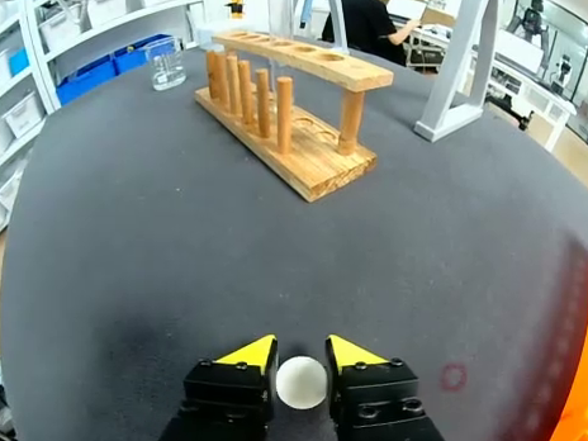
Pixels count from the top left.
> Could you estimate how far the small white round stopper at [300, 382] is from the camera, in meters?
0.082 meters
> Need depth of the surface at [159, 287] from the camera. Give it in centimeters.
14.6 centimeters
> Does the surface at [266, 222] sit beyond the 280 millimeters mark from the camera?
no
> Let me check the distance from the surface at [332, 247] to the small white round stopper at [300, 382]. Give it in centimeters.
9.3 centimeters
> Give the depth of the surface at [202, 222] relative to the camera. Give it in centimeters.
17.8 centimeters
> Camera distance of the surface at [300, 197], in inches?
7.5 inches
